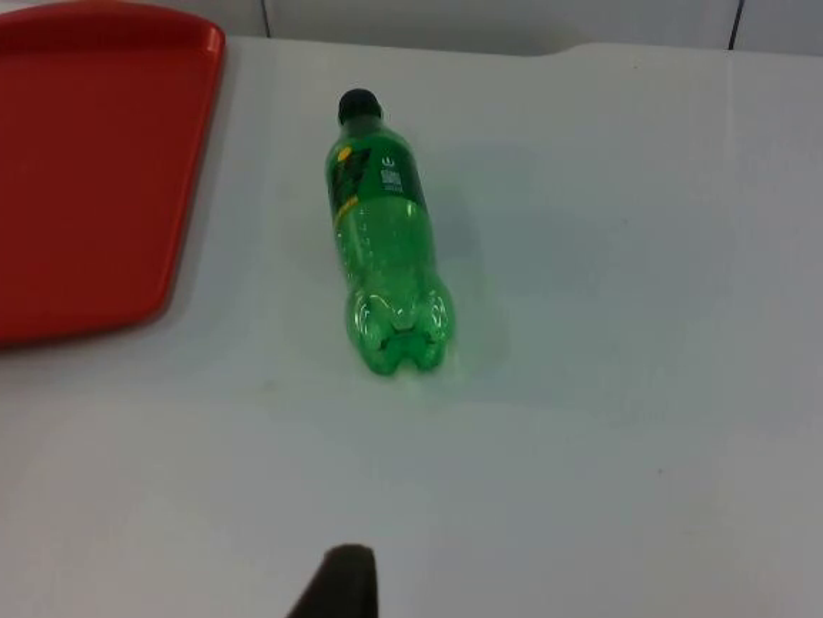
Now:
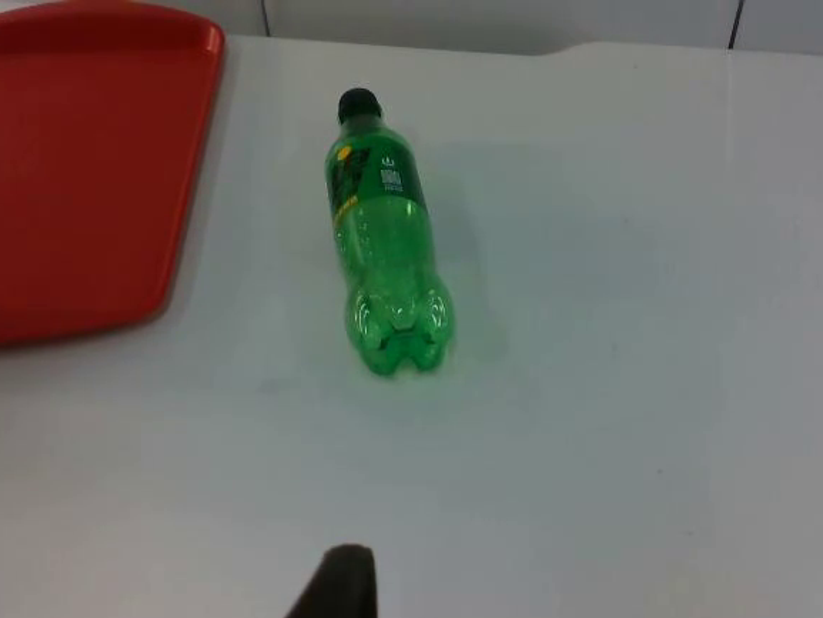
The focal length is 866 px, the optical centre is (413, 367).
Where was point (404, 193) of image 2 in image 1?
[404, 193]
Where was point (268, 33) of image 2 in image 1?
[269, 34]
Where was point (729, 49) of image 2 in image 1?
[729, 50]
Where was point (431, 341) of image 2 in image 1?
[431, 341]
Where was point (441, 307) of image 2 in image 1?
[442, 307]
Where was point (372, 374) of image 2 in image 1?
[373, 374]
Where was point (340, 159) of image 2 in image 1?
[340, 159]
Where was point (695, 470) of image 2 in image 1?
[695, 469]
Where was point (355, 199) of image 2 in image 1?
[356, 199]
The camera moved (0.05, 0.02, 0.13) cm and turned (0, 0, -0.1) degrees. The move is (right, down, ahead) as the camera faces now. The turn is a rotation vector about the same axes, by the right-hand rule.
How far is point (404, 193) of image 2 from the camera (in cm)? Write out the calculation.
Same point in image 1: (404, 193)
Lens distortion: small
With the camera's turn undone = (404, 193) rotated by (0, 0, 0.1) degrees = (404, 193)
Shift in x = 404 - 404 = 0 px, too small to triangulate
Estimated depth ≈ 52.6 cm
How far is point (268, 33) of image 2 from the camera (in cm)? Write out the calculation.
Same point in image 1: (269, 34)
Lens distortion: small
With the camera's turn undone = (269, 34) rotated by (0, 0, 0.1) degrees = (270, 34)
Shift in x = 270 - 268 = 2 px, too small to triangulate
Estimated depth ≈ 78.0 cm
